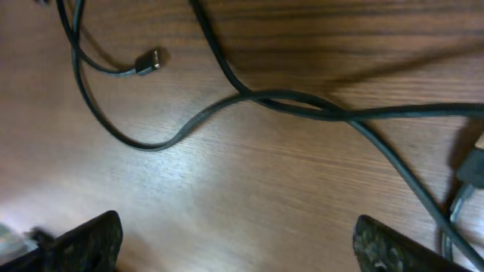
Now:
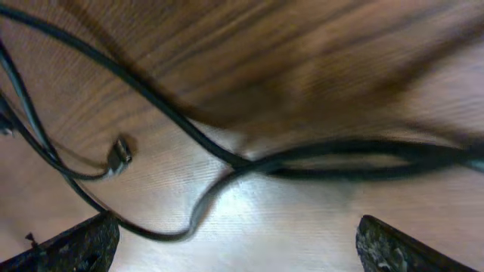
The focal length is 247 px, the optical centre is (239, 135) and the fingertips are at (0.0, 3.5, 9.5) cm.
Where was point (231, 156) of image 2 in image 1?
[241, 86]
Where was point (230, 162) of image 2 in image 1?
[239, 90]
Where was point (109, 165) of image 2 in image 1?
[133, 66]
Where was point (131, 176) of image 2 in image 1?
[144, 84]
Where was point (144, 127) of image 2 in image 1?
[184, 50]
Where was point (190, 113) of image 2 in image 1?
[227, 54]
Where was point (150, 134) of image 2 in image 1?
[185, 56]
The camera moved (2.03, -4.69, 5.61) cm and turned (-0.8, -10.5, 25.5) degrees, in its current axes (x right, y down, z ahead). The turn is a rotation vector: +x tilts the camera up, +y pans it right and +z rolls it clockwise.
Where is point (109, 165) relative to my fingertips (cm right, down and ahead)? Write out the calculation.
Same point in image 1: (133, 66)
Lens distortion: small
Without the rotation = (133, 66) rotated by (0.8, 10.5, -25.5) degrees = (163, 107)
Shift in y = 107 - 165 = -58 px
Pixels from centre = 107 - 135 = -28 px
Depth = (focal length * move down - pixels from centre * move ahead) / shift = (247 * (-4.69) - (-28) * 5.61) / (-58) = (-1158.43 - (-157.08)) / (-58) = -1001.35 / (-58) = 17.3 cm
Right of the camera = (x - centre x) * depth / focal length = (109 - 239) * 17.3 / 247 = -9.1 cm
Down from the camera = (y - centre y) * depth / focal length = (165 - 135) * 17.3 / 247 = 2.1 cm
From the fingertips = (right, down, depth) - fingertips = (-9.1, 2.1, 17.3) - (0.0, 3.5, 9.5) = (-9.1, -1.4, 7.8) cm
If I closed now, would that point be between the fingertips? no
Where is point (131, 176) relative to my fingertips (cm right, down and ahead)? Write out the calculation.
Same point in image 1: (144, 84)
Lens distortion: small
Without the rotation = (144, 84) rotated by (0.8, 10.5, -25.5) degrees = (179, 117)
Shift in y = 117 - 176 = -59 px
Pixels from centre = 117 - 135 = -18 px
Depth = (focal length * move down - pixels from centre * move ahead) / shift = (247 * (-4.69) - (-18) * 5.61) / (-59) = (-1158.43 - (-100.98)) / (-59) = -1057.45 / (-59) = 17.9 cm
Right of the camera = (x - centre x) * depth / focal length = (131 - 239) * 17.9 / 247 = -7.8 cm
Down from the camera = (y - centre y) * depth / focal length = (176 - 135) * 17.9 / 247 = 3.0 cm
From the fingertips = (right, down, depth) - fingertips = (-7.8, 3.0, 17.9) - (0.0, 3.5, 9.5) = (-7.8, -0.5, 8.4) cm
If I closed now, would that point be between the fingertips? no
